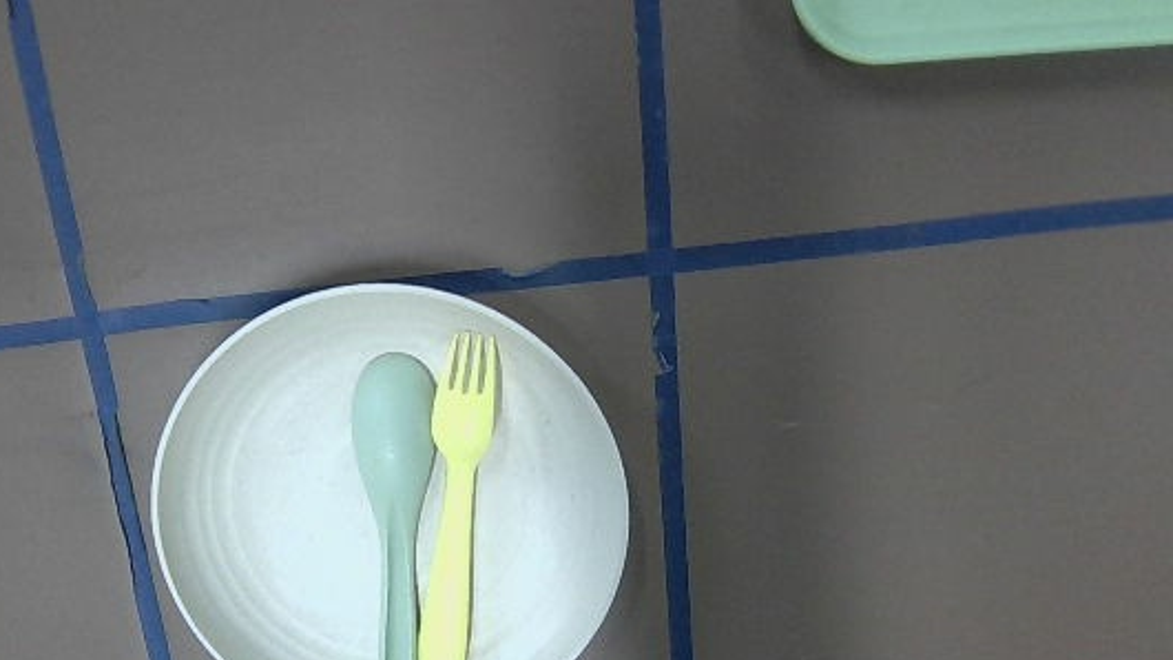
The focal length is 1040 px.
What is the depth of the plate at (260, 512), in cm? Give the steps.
True span: about 19.8 cm
Opposite edges: (153, 509), (627, 509)
Span in the image = 627 - 153 = 474 px
Distance = focal length * true span / span in the image = 1040 * 19.8 / 474 = 43.4 cm
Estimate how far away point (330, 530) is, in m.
0.460
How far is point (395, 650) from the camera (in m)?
0.460
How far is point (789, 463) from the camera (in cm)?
44.3
